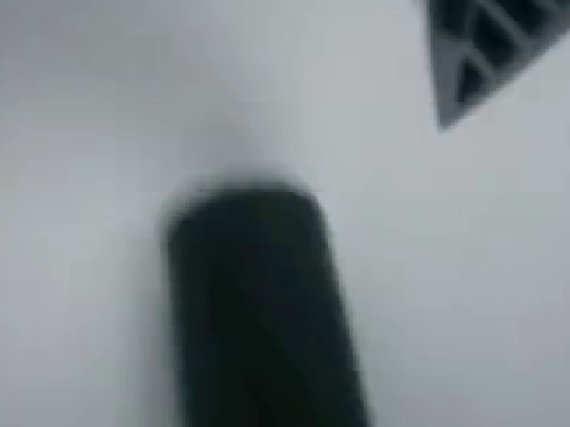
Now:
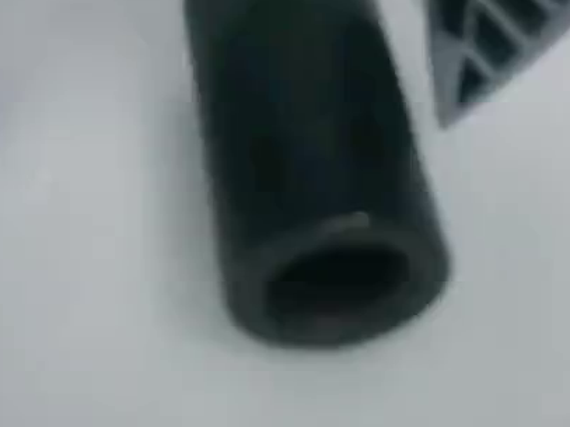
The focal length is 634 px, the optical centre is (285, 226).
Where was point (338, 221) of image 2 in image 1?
moved
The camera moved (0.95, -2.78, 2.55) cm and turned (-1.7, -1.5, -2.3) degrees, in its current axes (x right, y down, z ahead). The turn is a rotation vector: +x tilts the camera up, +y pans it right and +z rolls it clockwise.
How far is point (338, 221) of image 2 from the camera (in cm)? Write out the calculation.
Same point in image 1: it moved, so can't triangulate
Depth ≈ 9.4 cm
